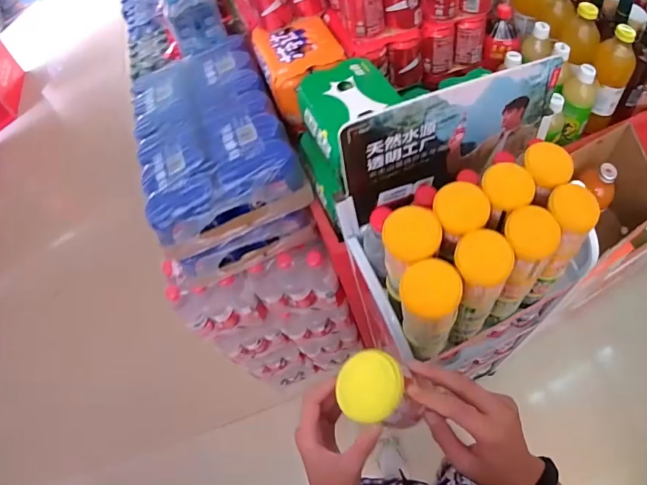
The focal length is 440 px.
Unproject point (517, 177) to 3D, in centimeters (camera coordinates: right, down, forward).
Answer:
(23.2, -7.9, 49.2)

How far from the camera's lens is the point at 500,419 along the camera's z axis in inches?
13.58

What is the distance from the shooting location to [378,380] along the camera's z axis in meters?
0.364

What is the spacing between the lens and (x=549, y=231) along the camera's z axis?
45.5 centimetres

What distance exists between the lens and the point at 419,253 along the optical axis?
0.484 m

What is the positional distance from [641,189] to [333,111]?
0.649 metres

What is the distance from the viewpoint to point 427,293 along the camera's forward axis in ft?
1.500

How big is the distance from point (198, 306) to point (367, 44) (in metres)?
0.612

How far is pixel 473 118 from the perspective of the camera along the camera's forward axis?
52.5 centimetres

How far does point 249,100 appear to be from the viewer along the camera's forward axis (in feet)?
2.385

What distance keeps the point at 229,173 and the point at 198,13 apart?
1.537 ft

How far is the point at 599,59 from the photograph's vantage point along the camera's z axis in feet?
2.152

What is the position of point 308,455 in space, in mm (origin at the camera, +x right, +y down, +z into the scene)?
(-18, 202, 387)

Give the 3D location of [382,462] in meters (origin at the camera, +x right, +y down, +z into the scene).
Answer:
(0.184, 0.747, 1.361)

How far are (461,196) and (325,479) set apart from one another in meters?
0.343

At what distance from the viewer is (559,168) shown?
487mm
